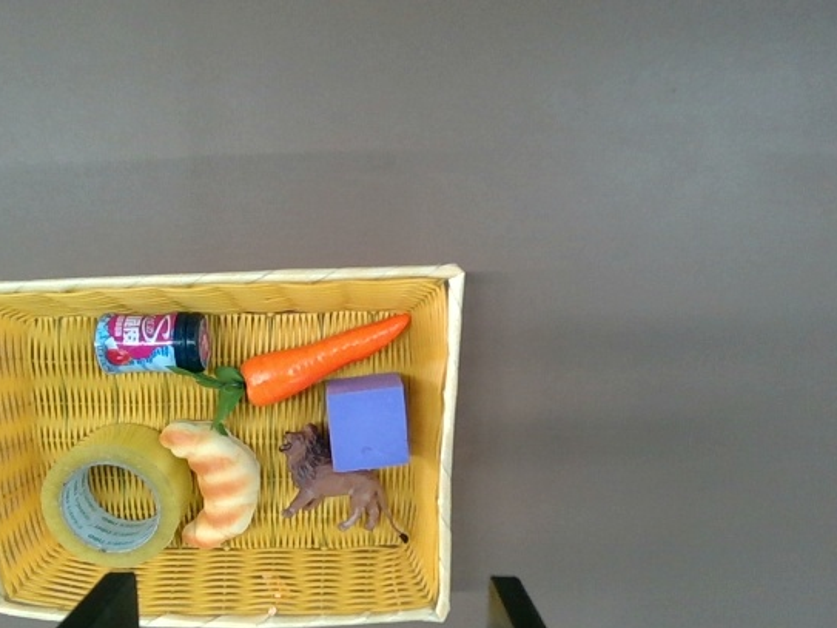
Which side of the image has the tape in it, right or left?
left

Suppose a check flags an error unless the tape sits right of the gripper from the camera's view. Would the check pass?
no

